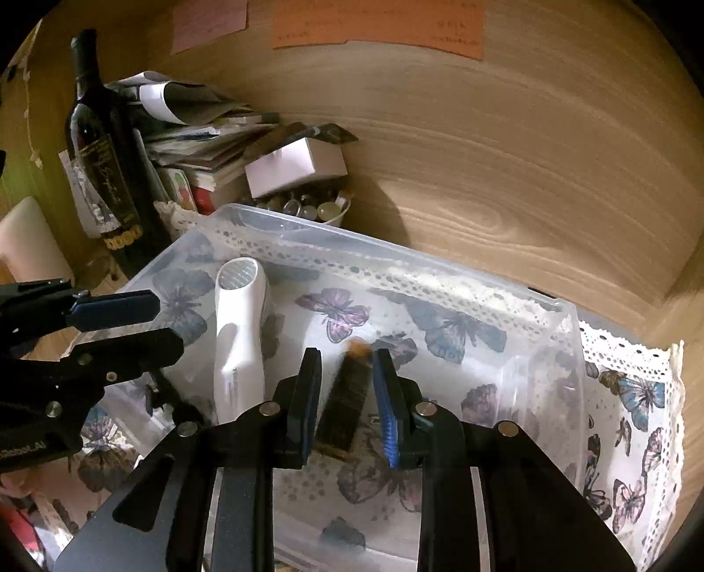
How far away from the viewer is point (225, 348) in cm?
15.5

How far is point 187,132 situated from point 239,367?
0.209 m

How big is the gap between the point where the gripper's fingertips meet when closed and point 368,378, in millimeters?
47

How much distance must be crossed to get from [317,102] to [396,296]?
208mm

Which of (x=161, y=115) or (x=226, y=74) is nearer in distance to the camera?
(x=161, y=115)

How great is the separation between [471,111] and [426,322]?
0.186 m

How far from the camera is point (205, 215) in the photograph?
0.236 m

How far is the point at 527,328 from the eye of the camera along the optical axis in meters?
0.197

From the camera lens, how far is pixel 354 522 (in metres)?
0.109

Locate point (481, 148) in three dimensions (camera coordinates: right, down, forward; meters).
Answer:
(0.121, -0.127, 0.196)

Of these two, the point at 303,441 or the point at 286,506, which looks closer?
the point at 303,441

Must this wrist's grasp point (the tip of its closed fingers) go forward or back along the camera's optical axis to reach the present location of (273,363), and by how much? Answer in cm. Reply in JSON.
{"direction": "forward", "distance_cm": 5.0}

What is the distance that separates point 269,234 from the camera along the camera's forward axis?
0.213 m

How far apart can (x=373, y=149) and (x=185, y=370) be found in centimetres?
25.5

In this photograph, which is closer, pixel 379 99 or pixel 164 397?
pixel 164 397

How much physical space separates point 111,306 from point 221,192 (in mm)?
156

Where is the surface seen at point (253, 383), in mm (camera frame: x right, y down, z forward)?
(-55, 55, 151)

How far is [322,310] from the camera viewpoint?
214 mm

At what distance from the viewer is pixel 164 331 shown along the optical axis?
10.1 centimetres

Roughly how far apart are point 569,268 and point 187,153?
0.387m

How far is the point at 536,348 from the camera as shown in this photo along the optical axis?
7.22 inches

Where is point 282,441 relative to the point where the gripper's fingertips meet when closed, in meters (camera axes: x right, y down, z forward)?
(-0.019, 0.007, -0.059)

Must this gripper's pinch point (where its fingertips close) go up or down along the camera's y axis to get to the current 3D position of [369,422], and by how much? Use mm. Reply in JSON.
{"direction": "down", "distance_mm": 43}

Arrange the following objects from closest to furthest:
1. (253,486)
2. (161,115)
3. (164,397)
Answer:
(253,486), (164,397), (161,115)

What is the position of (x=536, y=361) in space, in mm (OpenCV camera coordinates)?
(155, 56, 175)

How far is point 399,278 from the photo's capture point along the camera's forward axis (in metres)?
0.231

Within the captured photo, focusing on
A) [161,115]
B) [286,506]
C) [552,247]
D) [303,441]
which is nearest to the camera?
[303,441]
